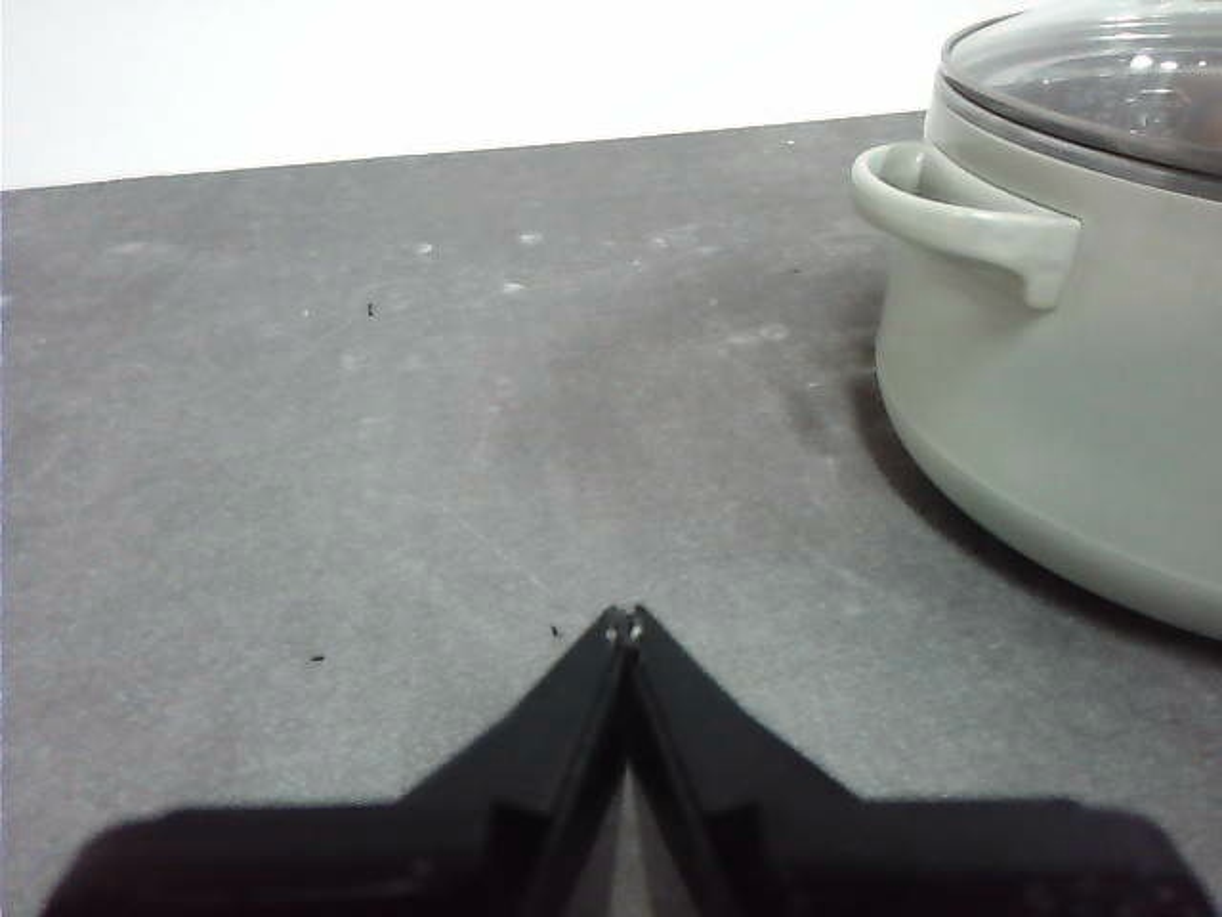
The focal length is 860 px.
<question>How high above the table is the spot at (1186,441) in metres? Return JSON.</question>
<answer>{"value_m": 0.075}</answer>
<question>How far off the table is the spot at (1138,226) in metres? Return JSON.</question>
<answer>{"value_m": 0.122}</answer>
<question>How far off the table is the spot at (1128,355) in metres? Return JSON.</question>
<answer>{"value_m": 0.091}</answer>
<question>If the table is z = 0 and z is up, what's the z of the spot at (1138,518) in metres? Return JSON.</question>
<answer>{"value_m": 0.049}</answer>
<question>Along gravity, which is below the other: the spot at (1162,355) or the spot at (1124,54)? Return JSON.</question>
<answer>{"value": "spot at (1162,355)"}</answer>
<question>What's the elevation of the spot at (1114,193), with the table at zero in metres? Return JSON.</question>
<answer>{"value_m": 0.128}</answer>
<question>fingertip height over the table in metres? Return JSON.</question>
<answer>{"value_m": 0.103}</answer>
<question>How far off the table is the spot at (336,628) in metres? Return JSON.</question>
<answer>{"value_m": 0.000}</answer>
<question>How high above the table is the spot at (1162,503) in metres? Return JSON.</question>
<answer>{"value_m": 0.056}</answer>
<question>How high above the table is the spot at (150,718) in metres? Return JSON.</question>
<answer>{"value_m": 0.000}</answer>
